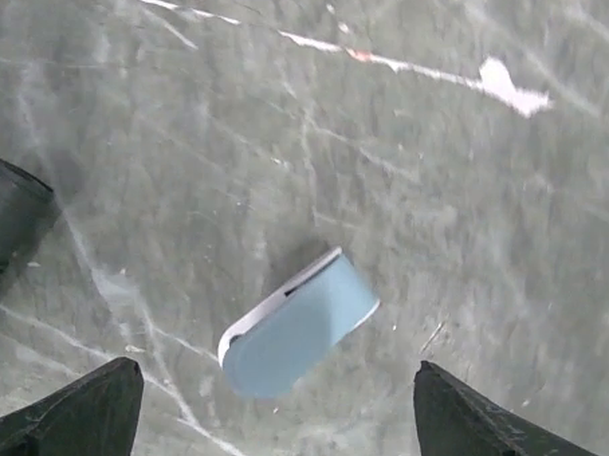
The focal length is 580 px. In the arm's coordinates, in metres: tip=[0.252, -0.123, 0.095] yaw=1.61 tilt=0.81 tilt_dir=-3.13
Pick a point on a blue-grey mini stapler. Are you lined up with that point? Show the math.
Blue-grey mini stapler: pixel (282, 337)
Going straight down, the gripper lands at: (278, 342)
Offset right in the image ~ 0.002 m
Offset up in the image ~ 0.001 m
Image right, in the arm's axes = (cos(yaw), sin(yaw)) = (cos(1.61), sin(1.61)) = (-0.039, 0.999)
Image up, in the arm's axes = (-sin(yaw), cos(yaw)) = (-0.999, -0.039)
Move = offset right * image right + offset up * image up = 0.002 * (-0.039, 0.999) + 0.001 * (-0.999, -0.039) = (-0.001, 0.002) m
New position = tip + move = (0.252, -0.123) + (-0.001, 0.002) = (0.251, -0.121) m
Distance to move = sqrt((-0.001)**2 + 0.002**2) = 0.002 m
Lined up (within 0.02 m)? 0.002 < 0.02, so yes
